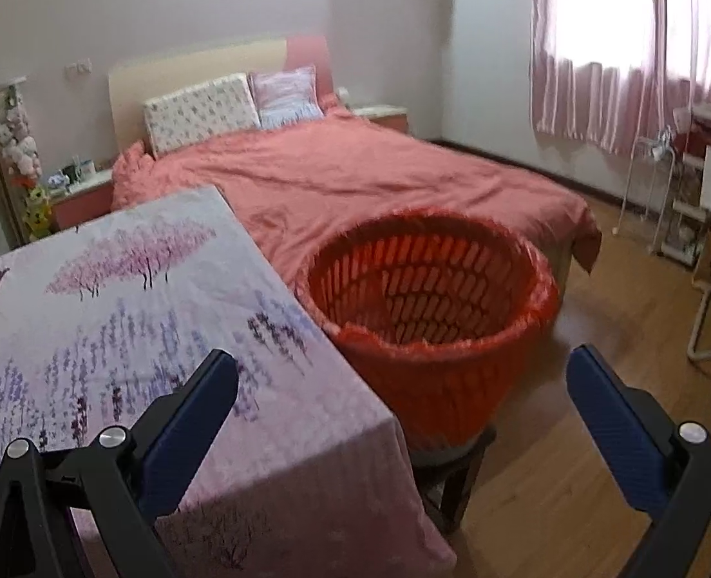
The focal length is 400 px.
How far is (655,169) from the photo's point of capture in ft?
5.685

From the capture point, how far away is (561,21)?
72.50 inches

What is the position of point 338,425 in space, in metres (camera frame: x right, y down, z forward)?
(-0.013, 0.089, 0.248)

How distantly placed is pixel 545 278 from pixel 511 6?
9.178 ft

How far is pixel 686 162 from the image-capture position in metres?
1.306

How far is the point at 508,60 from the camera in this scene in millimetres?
2377

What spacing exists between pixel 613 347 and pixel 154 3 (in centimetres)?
291.3

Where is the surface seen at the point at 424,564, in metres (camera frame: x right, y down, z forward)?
(0.059, 0.287, 0.334)

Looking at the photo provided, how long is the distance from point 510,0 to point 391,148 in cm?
173.5

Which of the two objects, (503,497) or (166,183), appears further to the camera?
(166,183)

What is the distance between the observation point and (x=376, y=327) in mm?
570

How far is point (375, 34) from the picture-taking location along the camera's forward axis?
251.3 centimetres

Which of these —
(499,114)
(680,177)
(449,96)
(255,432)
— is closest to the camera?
(255,432)

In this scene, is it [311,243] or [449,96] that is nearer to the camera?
[311,243]

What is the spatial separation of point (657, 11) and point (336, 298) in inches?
90.32

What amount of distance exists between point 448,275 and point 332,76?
248.8cm

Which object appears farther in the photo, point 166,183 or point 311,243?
point 166,183

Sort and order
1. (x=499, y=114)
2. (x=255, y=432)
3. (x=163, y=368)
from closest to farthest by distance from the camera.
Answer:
(x=255, y=432) < (x=163, y=368) < (x=499, y=114)

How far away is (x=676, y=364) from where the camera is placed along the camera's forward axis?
1034 millimetres

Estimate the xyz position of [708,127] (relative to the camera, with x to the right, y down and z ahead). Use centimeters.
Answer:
(163.1, -70.5, 118.2)

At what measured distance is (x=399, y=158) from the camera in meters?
1.549

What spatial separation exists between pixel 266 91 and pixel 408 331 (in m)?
2.121

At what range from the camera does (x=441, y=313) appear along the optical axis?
1.904 ft
